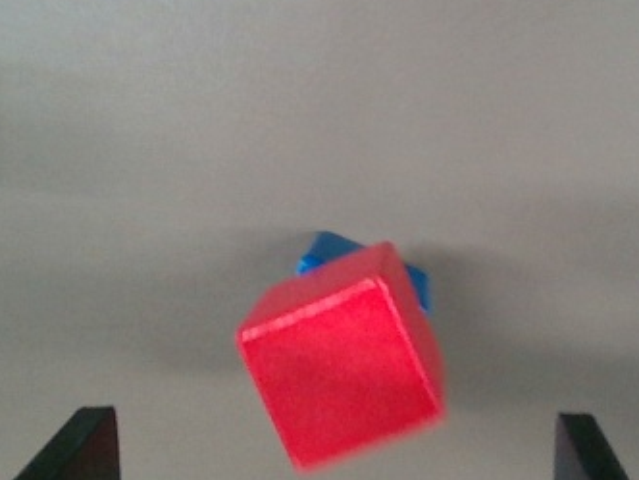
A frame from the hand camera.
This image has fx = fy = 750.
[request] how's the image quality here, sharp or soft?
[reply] It's a bit soft and grainy, with fairly dim, diffuse lighting.
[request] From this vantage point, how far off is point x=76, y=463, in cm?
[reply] 13.9 cm
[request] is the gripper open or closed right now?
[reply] The gripper is open, with its two dark fingers wide apart at the bottom corners.
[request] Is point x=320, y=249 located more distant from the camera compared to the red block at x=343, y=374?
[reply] yes
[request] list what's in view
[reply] A red block, a blue object mostly hidden behind it, a plain grey surface and two dark gripper fingertips.
